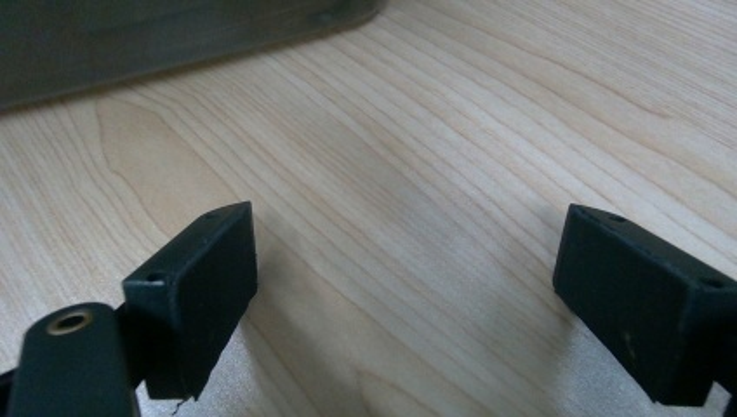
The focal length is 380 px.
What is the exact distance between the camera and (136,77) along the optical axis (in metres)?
0.14

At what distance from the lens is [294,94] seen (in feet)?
0.43

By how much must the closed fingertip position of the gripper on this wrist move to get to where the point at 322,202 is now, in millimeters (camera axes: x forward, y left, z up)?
(0, 22, 8)

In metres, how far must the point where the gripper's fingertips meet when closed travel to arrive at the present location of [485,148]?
0.04

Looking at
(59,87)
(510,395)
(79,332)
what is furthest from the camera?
(59,87)

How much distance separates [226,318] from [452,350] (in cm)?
5.4

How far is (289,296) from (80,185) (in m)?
0.08

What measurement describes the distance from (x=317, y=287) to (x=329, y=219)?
0.02 metres

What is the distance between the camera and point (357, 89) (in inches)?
5.25

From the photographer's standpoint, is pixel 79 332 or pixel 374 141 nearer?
pixel 79 332

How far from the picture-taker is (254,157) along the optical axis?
12.0 centimetres

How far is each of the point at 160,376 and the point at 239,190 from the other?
0.06 m

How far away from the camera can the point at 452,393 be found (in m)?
0.09

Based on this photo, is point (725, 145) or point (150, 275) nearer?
point (150, 275)

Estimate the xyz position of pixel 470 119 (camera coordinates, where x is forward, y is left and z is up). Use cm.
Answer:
(12.7, -3.4, 3.0)

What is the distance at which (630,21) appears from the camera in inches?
5.90

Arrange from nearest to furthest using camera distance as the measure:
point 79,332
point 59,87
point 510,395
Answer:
1. point 79,332
2. point 510,395
3. point 59,87

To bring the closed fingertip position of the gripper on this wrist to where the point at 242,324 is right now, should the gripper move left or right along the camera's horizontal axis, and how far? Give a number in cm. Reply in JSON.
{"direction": "left", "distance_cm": 4.1}

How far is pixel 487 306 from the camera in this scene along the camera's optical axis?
9.8cm

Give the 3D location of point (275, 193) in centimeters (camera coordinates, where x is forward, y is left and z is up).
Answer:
(11.4, 2.8, 0.4)

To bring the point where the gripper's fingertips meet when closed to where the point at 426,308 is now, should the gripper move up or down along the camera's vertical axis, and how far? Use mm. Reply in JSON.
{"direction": "down", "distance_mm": 19}

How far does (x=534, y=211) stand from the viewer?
4.35 inches

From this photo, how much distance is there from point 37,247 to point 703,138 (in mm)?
207

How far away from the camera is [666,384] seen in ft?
0.20

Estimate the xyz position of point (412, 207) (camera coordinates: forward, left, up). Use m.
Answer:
(0.111, -0.013, 0.000)

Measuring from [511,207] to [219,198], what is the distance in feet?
0.28

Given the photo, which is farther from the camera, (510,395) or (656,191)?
(656,191)
